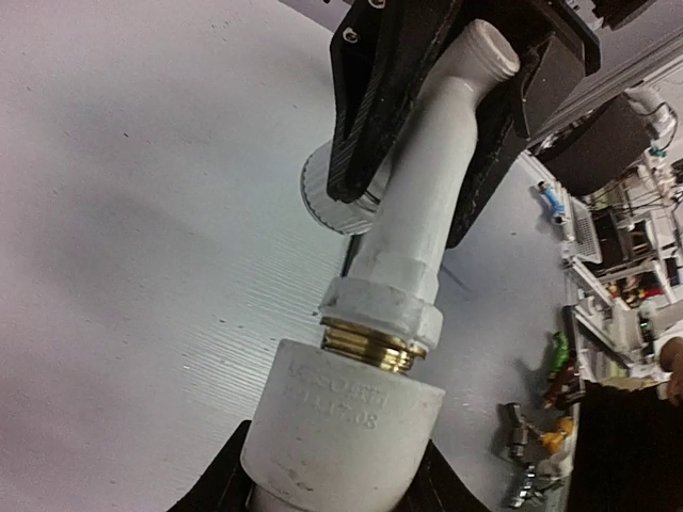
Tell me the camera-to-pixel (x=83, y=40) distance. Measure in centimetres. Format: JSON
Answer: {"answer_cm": 33.3}
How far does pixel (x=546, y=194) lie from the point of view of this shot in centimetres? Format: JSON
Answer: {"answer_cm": 72.0}
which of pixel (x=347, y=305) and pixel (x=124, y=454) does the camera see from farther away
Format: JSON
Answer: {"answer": "pixel (x=124, y=454)"}
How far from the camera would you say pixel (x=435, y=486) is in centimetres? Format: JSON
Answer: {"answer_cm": 6.9}
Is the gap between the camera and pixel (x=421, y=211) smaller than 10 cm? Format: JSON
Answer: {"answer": true}
